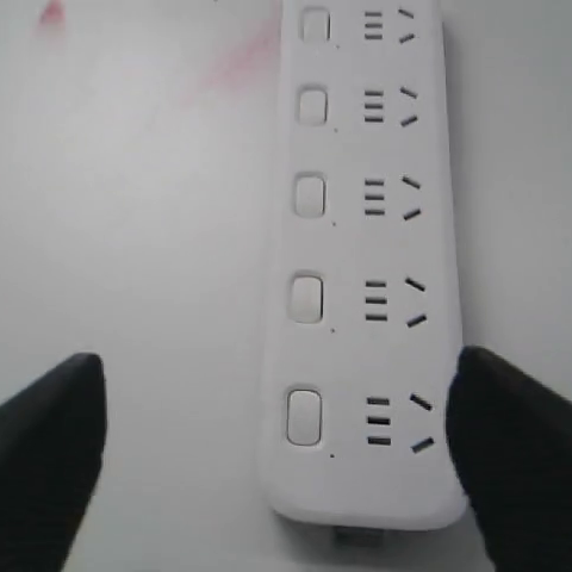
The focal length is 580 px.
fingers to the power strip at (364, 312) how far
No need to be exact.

10 centimetres.

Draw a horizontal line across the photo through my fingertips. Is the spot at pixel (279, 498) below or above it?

Below.

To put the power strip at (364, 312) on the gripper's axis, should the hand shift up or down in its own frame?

Down.

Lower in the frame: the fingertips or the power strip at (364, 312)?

The fingertips.

